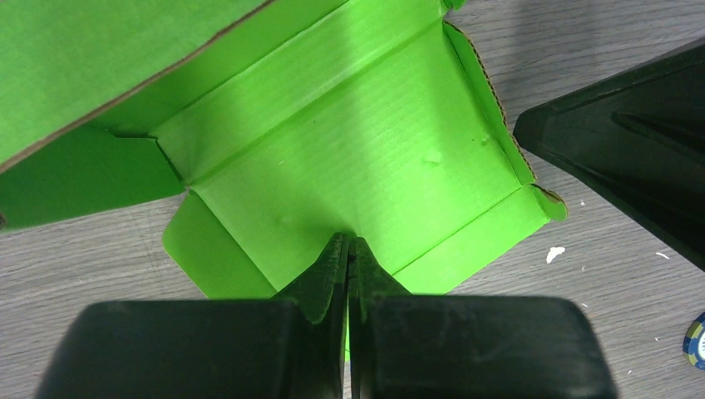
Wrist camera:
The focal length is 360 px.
Given the surface at column 578, row 194 and the surface at column 416, row 135, return the one closer to the camera.
Answer:
The surface at column 416, row 135
need distance the surface at column 384, row 148 to the surface at column 578, row 194
(in centimetres)
Answer:
About 9.8 centimetres
So how far away from us is the surface at column 520, row 135 in this picture, in centimetres?
Answer:
About 13.3 centimetres
Of the surface at column 317, row 299 and the surface at column 195, row 79, which sits deeper in the scene?
Answer:
The surface at column 195, row 79
Estimate the real-world distance between the surface at column 317, row 299 and the surface at column 195, row 79. (in centimetres)
Answer:
About 7.9 centimetres
Give me the range from the camera to the surface at column 666, row 71. (in centimetres)
Answer:
About 9.1 centimetres
